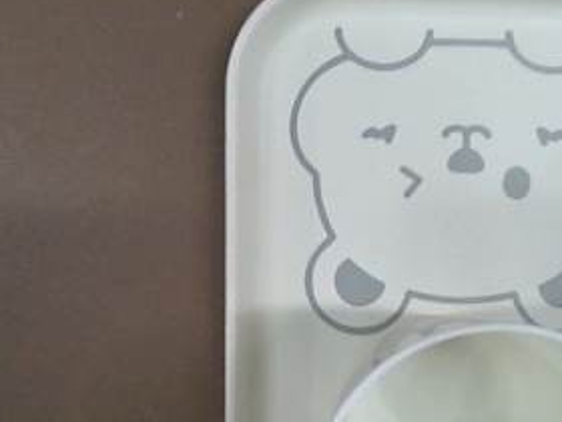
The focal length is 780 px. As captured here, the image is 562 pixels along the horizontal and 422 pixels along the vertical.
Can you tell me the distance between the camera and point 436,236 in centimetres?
23.1

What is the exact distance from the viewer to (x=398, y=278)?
23.1cm

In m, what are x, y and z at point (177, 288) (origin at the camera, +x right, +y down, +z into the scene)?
(-0.031, 0.024, 0.238)

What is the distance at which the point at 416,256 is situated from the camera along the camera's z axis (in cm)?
23.1

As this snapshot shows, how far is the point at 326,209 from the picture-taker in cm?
23.2

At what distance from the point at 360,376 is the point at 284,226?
51mm

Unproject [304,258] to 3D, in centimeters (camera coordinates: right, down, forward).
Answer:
(0.7, 1.4, 23.2)

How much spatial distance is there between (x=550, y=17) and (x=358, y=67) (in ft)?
0.19

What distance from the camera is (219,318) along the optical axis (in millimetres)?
237

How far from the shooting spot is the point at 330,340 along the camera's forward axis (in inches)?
9.13

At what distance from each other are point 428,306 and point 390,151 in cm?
4.8

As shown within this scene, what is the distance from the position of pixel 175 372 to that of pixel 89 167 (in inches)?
2.65

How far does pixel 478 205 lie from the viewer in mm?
231

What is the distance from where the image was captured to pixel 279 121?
0.23m

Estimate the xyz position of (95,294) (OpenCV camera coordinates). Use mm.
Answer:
(-56, 26, 240)

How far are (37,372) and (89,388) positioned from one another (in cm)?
1.7

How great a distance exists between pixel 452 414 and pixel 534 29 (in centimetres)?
11.7

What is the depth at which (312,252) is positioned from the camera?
0.23 metres
